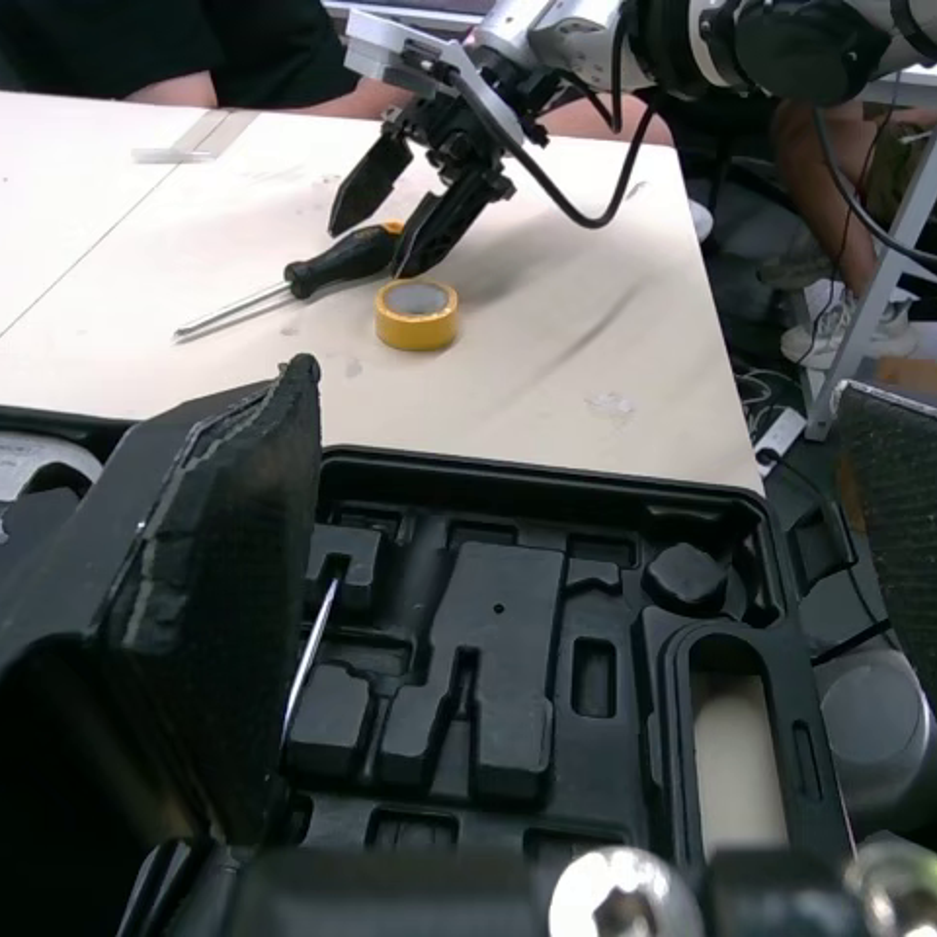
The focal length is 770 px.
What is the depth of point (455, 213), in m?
0.437
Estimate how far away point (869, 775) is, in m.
0.331
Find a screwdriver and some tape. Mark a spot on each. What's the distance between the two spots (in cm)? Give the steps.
Screwdriver: at (362, 254), depth ~ 44.7 cm
Tape: at (418, 311), depth ~ 40.7 cm
Gap in the image plane ~ 5.7 cm
Depth gap = 44.7 - 40.7 = 4.0 cm
Straight-line distance = sqrt(gap in the image plane**2 + depth gap**2) = sqrt(5.7**2 + 4.0**2) = 7.0 cm
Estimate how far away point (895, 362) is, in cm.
123.9
